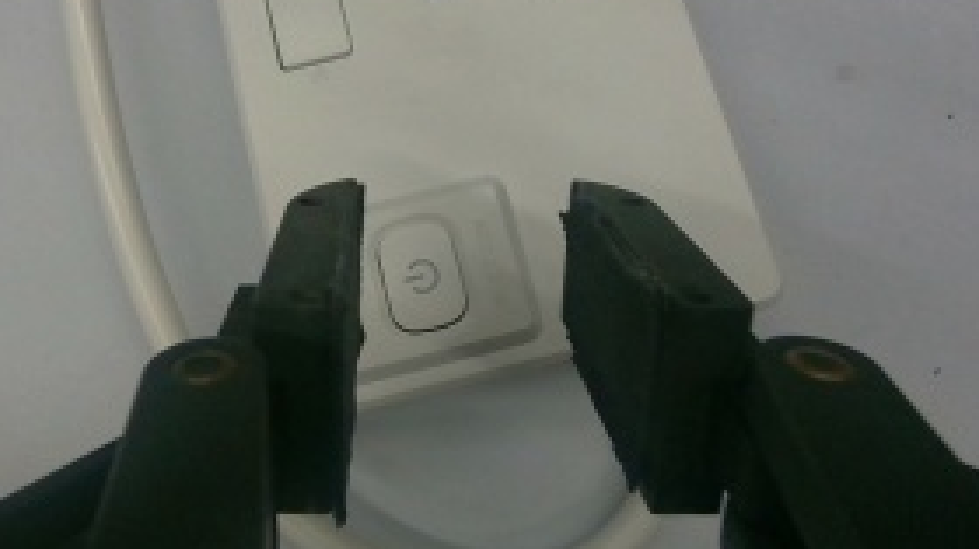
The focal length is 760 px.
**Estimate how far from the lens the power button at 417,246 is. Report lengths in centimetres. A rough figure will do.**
roughly 13 centimetres

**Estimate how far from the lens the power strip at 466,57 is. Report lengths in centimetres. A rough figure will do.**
roughly 14 centimetres

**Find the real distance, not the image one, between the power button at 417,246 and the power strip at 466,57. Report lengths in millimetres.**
roughly 36 millimetres

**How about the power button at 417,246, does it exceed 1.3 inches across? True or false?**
false

